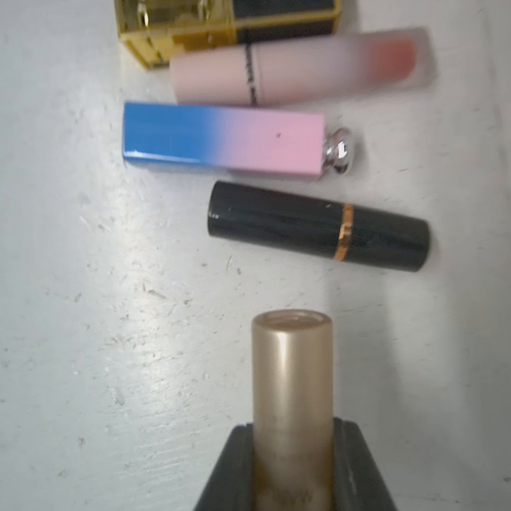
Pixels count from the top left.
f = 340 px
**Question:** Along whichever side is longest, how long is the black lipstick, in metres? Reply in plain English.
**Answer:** 0.08 m end to end.

